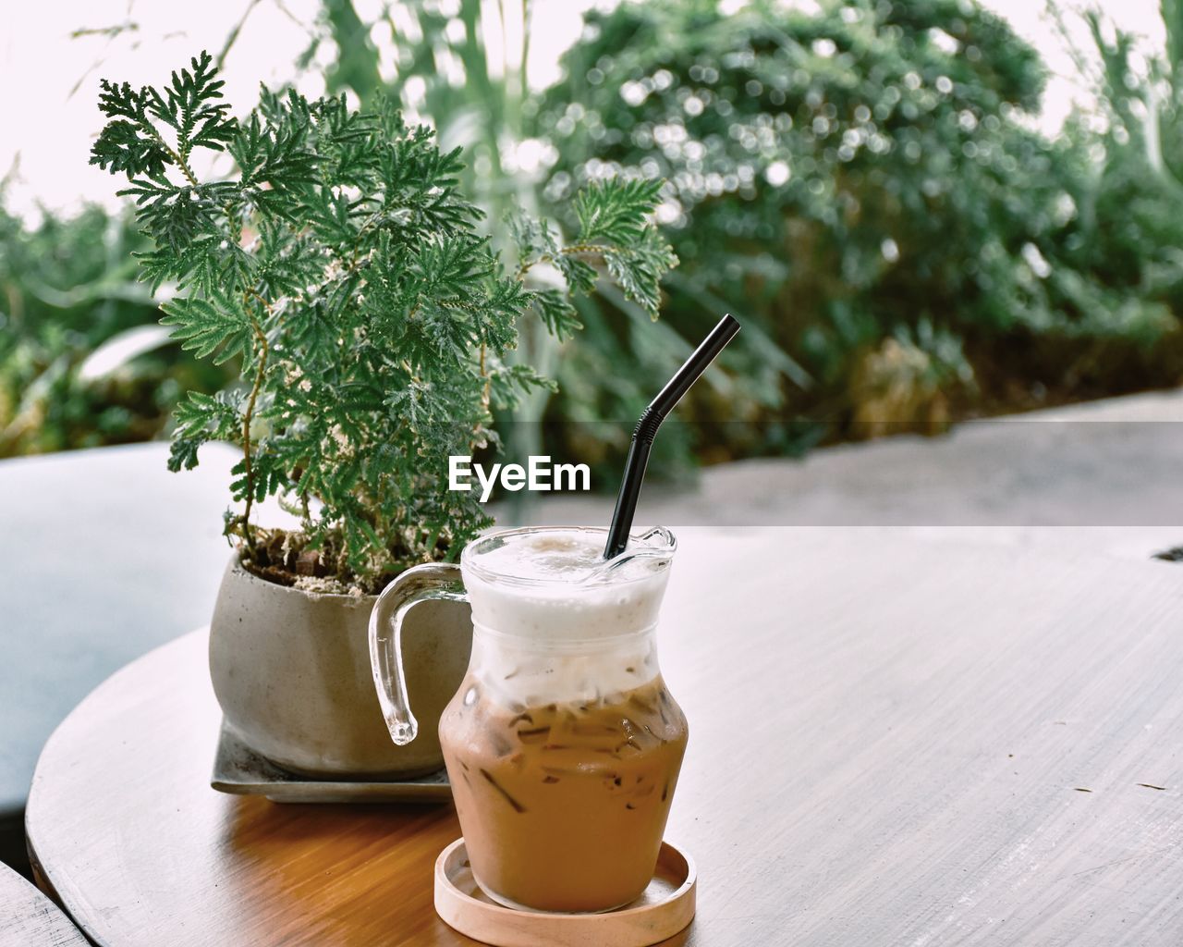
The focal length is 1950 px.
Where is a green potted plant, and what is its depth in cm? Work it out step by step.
Position in the image: (346, 379)
Opposite edges: (334, 101), (358, 769)
Size in pixels = sqrt((358 - 334)**2 + (769 - 101)**2) = 668 px
Actual size ~ 25.6 cm
Distance = focal length * actual size / size in pixels = 1950 * 25.6 / 668 = 74.7 cm
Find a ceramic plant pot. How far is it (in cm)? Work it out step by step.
Position in the image: (328, 676)
Opposite edges: (210, 645), (444, 707)
Size in pixels = sqrt((444 - 210)**2 + (707 - 645)**2) = 242 px
Actual size ~ 9.6 cm
Distance = focal length * actual size / size in pixels = 1950 * 9.6 / 242 = 77.4 cm
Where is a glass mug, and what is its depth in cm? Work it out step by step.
Position in the image: (552, 711)
Opposite edges: (523, 531), (579, 910)
Size in pixels = sqrt((579 - 523)**2 + (910 - 531)**2) = 383 px
Actual size ~ 13.3 cm
Distance = focal length * actual size / size in pixels = 1950 * 13.3 / 383 = 67.7 cm
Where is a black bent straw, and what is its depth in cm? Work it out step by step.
Position in the image: (653, 425)
Opposite edges: (603, 555), (729, 313)
Size in pixels = sqrt((729 - 603)**2 + (555 - 313)**2) = 273 px
Actual size ~ 9.6 cm
Distance = focal length * actual size / size in pixels = 1950 * 9.6 / 273 = 68.6 cm
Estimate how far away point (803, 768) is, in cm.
82.9
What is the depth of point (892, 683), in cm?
92.6
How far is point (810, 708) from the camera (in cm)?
89.2
